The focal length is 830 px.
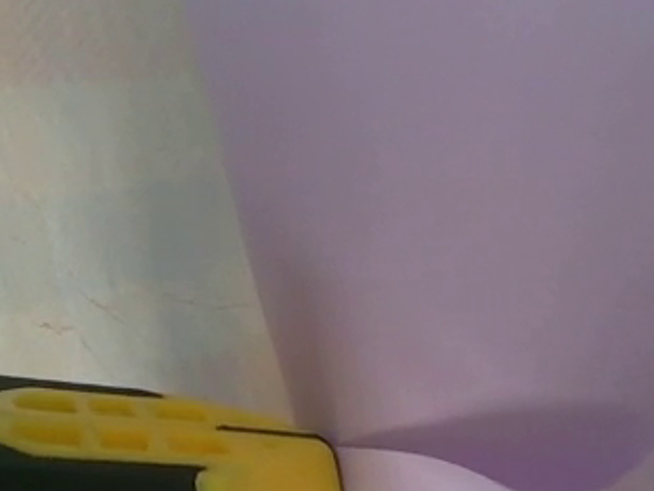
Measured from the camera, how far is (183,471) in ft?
0.41

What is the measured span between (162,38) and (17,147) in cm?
9.7

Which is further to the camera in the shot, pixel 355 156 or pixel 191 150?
pixel 191 150

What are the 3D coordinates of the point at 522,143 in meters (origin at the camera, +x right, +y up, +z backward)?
(0.027, 0.014, -0.111)

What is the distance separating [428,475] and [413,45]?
0.231ft

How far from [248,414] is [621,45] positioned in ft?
0.34

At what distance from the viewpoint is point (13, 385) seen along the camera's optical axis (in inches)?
6.19

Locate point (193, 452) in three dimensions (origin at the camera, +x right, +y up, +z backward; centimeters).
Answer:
(-2.3, -3.6, -14.3)

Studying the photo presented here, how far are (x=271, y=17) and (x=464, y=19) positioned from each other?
0.04m

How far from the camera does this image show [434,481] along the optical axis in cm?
13.7

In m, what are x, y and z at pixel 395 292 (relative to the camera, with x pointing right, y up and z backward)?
(0.012, -0.008, -0.136)

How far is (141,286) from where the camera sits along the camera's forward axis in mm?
210

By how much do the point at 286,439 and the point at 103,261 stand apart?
93 millimetres

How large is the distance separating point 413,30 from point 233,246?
0.221ft

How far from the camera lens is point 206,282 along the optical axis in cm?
18.4

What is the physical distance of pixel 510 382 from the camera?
0.392 ft

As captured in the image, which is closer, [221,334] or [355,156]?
[355,156]

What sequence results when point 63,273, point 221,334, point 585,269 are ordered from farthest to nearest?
point 63,273 → point 221,334 → point 585,269

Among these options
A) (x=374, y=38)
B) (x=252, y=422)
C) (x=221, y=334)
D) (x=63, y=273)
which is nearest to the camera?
(x=374, y=38)

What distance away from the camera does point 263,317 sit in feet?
0.56

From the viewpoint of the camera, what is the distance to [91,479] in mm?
118

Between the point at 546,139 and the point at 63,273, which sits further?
the point at 63,273

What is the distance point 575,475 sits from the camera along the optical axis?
0.371 feet
